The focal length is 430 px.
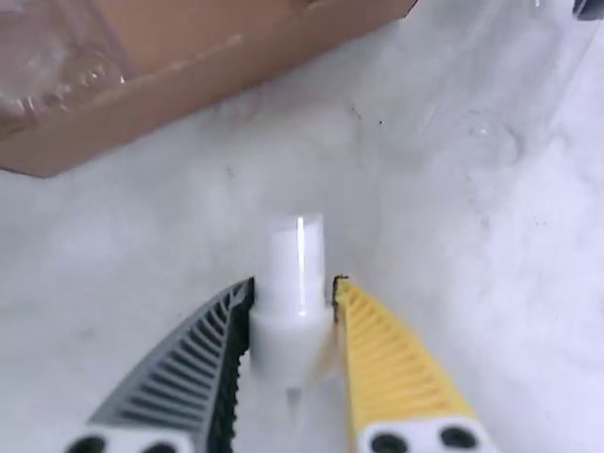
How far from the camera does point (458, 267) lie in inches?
6.95

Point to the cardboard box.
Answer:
[190, 66]

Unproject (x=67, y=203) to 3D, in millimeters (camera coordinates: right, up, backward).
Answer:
(-88, 9, -161)

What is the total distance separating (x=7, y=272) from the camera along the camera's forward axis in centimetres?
15.7

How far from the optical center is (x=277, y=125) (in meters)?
0.172

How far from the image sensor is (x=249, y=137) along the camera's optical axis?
0.558 feet

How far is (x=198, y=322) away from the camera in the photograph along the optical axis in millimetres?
109

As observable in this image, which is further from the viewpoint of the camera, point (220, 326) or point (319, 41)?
point (319, 41)

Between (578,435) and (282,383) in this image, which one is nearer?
(282,383)

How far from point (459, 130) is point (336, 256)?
0.244ft

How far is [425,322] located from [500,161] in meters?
0.075

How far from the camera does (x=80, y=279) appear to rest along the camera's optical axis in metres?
0.160

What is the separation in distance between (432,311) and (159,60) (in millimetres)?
146

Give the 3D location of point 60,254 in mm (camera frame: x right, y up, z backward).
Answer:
(-90, -10, -160)

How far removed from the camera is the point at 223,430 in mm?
83

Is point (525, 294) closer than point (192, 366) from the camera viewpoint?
No

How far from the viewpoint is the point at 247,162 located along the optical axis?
0.169m

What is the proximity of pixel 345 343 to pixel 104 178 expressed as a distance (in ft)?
0.372
